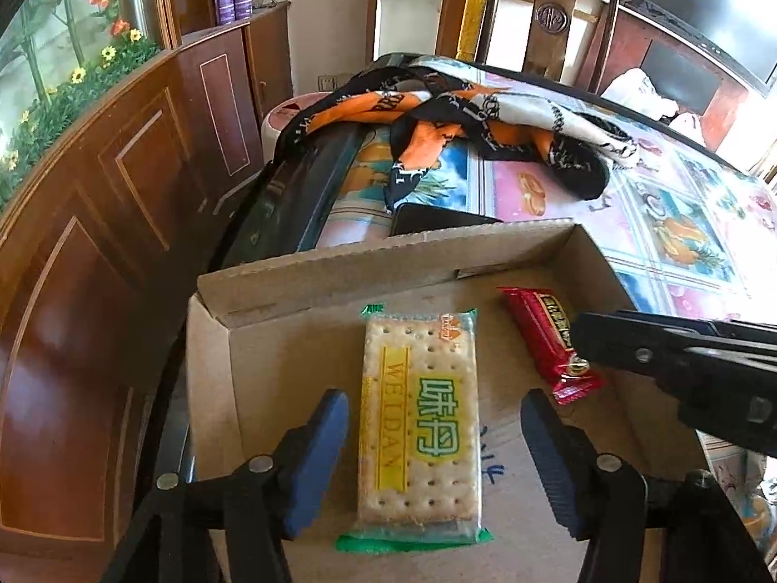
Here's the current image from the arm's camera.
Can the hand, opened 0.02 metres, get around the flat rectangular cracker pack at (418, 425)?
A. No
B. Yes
A

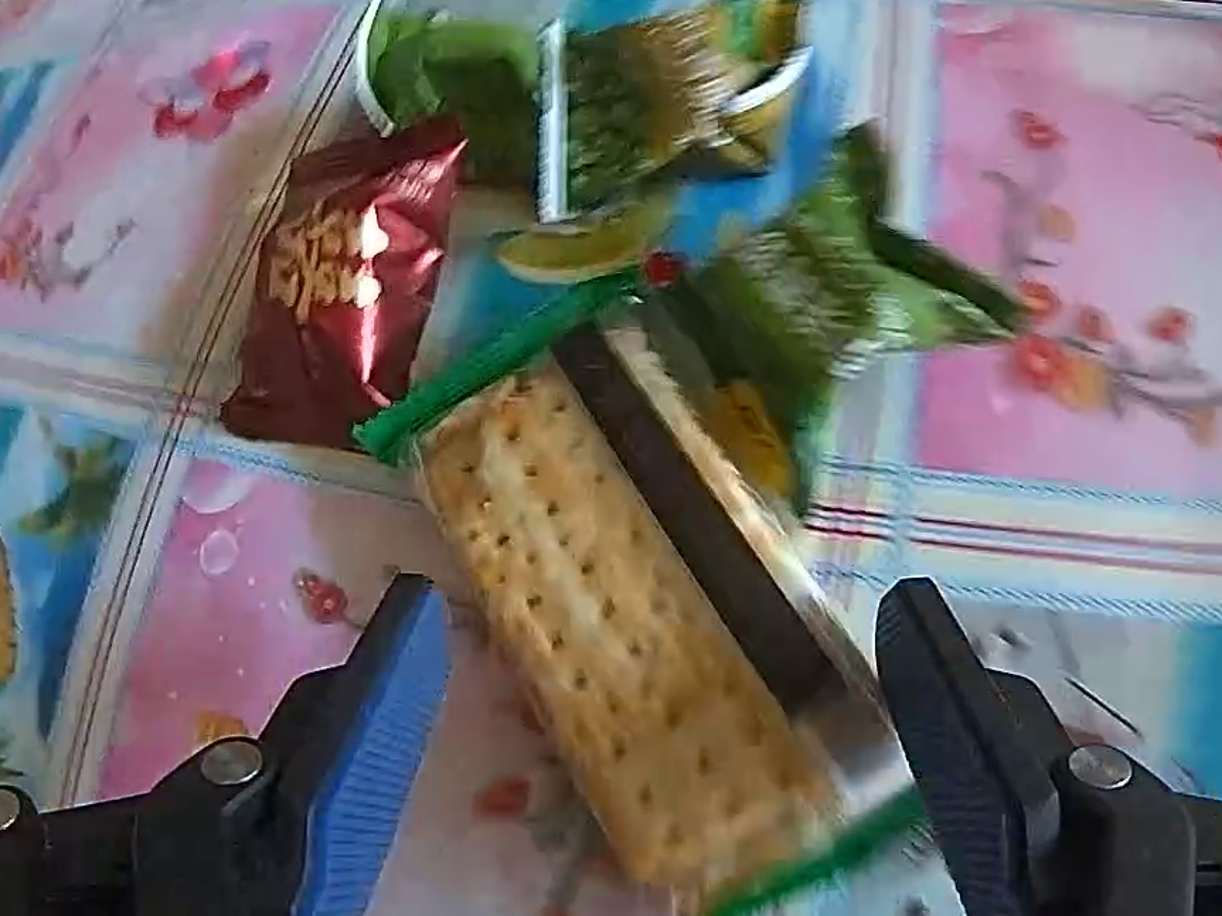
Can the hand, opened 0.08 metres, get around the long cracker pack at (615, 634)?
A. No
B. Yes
B

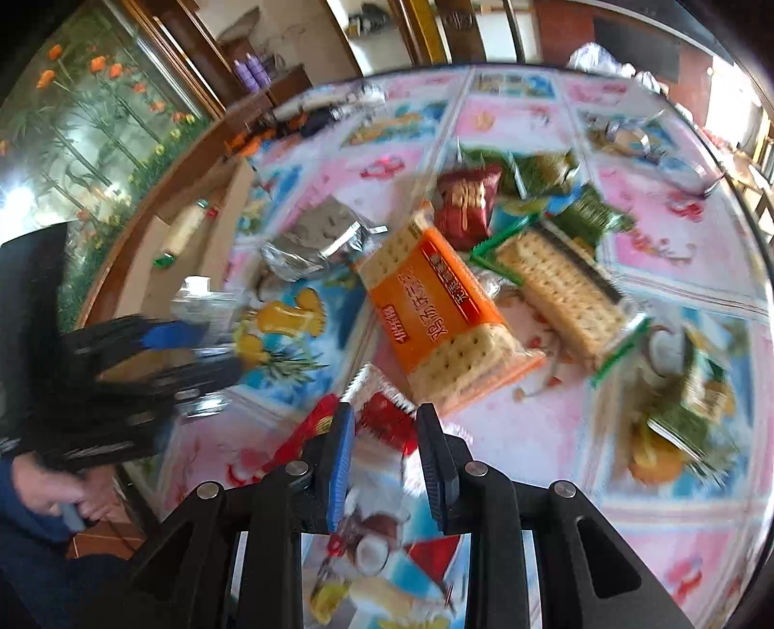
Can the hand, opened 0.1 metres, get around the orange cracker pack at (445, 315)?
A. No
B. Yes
B

